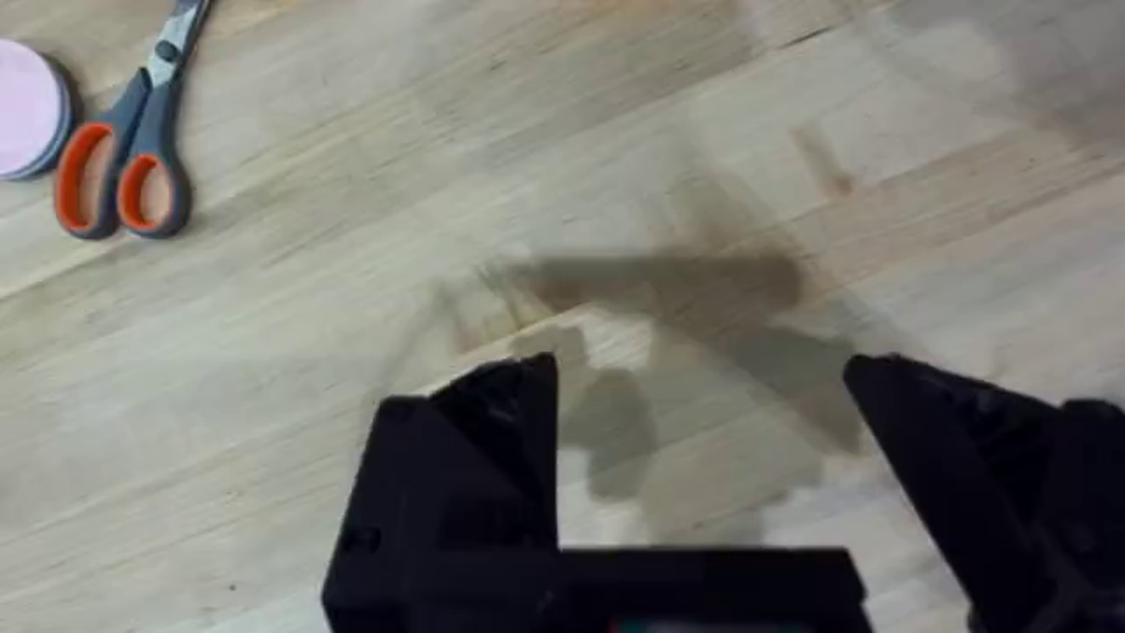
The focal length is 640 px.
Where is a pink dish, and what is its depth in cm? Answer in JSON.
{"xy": [27, 115], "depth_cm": 37.5}
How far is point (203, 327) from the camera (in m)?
0.379
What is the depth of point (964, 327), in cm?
34.8
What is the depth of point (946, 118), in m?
0.351
